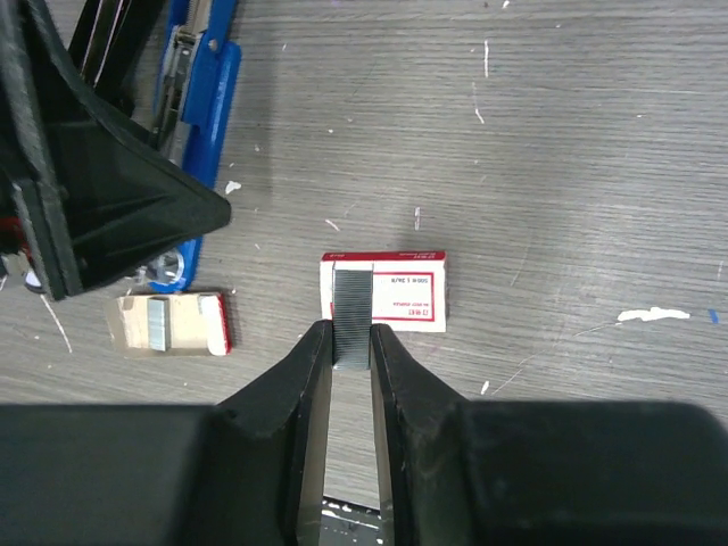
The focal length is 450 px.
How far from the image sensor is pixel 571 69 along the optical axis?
208 mm

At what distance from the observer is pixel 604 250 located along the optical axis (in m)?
0.220

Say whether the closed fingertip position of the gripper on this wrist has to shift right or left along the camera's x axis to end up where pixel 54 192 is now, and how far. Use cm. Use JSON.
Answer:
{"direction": "left", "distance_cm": 9.4}

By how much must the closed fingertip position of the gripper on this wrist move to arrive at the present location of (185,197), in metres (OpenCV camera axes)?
(-0.072, -0.053, 0.044)

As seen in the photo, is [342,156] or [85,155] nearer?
[85,155]

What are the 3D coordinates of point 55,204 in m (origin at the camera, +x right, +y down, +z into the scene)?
(-0.097, -0.024, 0.142)

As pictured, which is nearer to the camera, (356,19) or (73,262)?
(73,262)

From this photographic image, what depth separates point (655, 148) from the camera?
206mm

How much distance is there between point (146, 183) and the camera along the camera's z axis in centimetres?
17.7

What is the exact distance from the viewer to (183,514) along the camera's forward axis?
0.108ft

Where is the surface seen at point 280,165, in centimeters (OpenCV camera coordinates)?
(-4.4, -6.4, 25.3)

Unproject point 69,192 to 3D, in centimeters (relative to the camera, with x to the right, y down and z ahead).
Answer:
(-10.2, -3.0, 15.7)

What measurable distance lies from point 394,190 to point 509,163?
60 millimetres

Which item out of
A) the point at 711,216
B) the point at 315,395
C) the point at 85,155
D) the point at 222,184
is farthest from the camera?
the point at 222,184

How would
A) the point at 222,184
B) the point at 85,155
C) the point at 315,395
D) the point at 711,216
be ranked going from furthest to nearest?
the point at 222,184
the point at 711,216
the point at 85,155
the point at 315,395

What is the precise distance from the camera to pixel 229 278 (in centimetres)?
27.5

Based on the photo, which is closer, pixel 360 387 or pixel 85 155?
pixel 85 155

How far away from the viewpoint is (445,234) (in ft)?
0.780

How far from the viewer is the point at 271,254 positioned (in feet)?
0.870

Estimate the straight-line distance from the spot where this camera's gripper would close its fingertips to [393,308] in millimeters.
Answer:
94

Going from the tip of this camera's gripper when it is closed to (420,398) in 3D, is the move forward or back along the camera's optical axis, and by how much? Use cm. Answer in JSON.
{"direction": "back", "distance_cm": 6.7}

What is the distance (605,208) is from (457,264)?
2.99 inches

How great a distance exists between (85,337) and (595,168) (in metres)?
0.336

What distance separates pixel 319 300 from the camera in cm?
26.3

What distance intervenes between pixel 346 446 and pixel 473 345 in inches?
4.08

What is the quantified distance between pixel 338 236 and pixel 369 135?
57 millimetres

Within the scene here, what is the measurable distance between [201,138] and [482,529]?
0.257m
